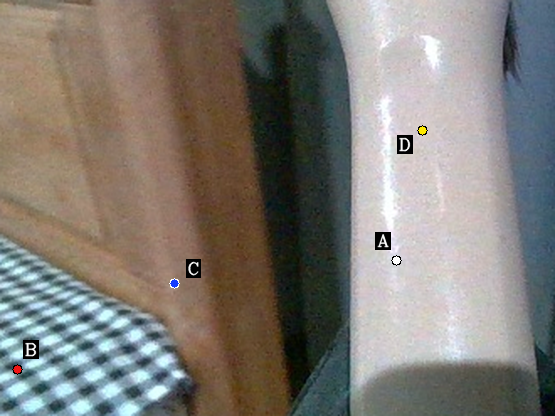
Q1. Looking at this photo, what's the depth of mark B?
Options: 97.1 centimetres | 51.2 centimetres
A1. 51.2 centimetres

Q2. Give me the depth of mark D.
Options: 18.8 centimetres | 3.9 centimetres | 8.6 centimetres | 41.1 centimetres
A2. 8.6 centimetres

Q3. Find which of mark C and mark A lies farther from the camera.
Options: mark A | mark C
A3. mark C

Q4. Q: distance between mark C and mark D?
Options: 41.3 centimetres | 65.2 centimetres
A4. 41.3 centimetres

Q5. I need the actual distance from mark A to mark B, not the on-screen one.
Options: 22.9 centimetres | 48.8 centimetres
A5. 48.8 centimetres

